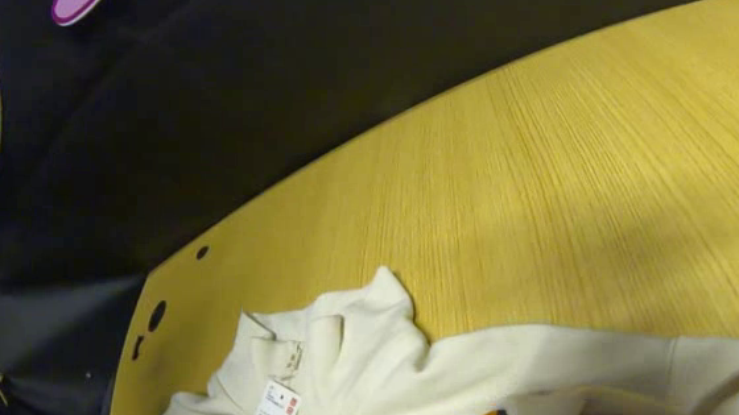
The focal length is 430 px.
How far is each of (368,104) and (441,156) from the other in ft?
0.430

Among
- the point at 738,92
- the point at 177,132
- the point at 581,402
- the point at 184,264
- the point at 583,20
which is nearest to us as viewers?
the point at 581,402

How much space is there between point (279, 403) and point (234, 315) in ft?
0.541

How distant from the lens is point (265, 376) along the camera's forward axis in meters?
0.302

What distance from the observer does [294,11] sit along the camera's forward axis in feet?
1.123

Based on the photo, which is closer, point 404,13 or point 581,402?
point 581,402

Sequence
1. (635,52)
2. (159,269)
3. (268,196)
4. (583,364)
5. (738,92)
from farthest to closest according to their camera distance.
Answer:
(159,269) > (268,196) > (635,52) > (738,92) > (583,364)

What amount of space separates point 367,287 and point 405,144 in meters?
0.184

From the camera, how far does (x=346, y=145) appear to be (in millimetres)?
501

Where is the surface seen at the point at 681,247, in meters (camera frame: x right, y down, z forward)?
(0.157, 0.022, 0.171)

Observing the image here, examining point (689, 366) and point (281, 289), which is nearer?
point (689, 366)

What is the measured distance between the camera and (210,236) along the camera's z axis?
0.606 m

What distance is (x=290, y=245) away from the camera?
1.403 ft

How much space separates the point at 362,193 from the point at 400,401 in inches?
9.42

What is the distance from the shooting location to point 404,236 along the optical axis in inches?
12.73

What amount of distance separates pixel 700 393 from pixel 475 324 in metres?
0.134

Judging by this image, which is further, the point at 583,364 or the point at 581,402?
the point at 583,364

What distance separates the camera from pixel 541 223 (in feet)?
0.808

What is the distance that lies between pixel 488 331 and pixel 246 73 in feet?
1.159

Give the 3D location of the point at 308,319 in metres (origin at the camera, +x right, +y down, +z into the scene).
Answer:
(-0.052, 0.095, 0.317)

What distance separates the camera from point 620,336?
6.23 inches

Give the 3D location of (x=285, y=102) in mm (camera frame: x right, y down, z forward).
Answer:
(-96, -126, 438)

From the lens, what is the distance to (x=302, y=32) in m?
0.363
